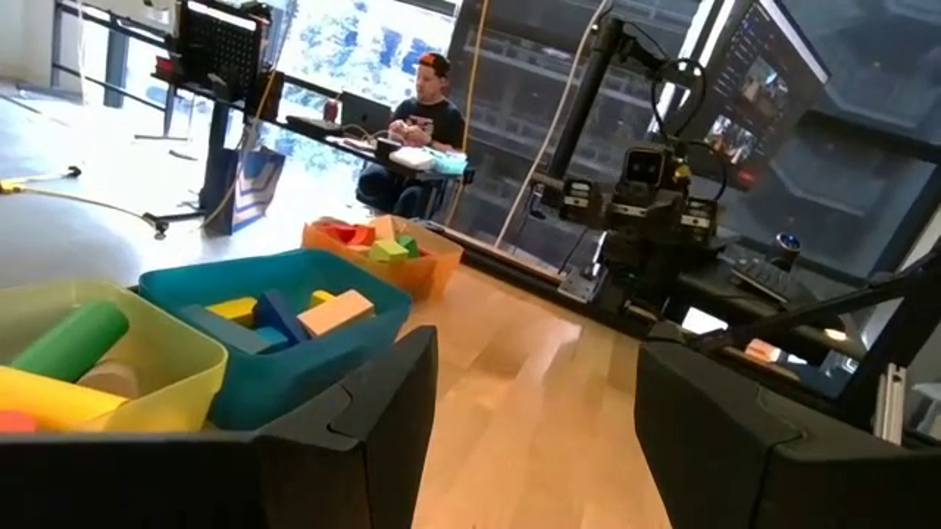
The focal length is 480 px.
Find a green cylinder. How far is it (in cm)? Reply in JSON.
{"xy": [63, 354], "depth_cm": 26.8}
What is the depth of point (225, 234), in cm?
273.8
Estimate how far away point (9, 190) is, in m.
2.37
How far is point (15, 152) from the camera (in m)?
2.81
